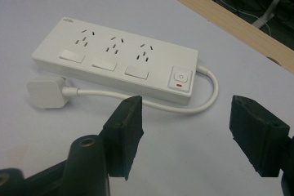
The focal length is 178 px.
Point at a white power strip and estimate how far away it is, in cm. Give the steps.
Location: (116, 61)
Edges: (43, 41), (193, 78)
Size in the image = sqrt((193 - 43)**2 + (78 - 41)**2) = 154 px
Real size ~ 21.4 cm
Distance = focal length * real size / size in the image = 178 * 21.4 / 154 = 24.7 cm
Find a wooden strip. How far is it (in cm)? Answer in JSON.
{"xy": [267, 46], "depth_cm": 37.2}
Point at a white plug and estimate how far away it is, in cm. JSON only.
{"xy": [44, 93], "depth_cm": 20.3}
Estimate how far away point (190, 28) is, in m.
0.335
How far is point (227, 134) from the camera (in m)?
0.236
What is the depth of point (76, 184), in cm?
4.9
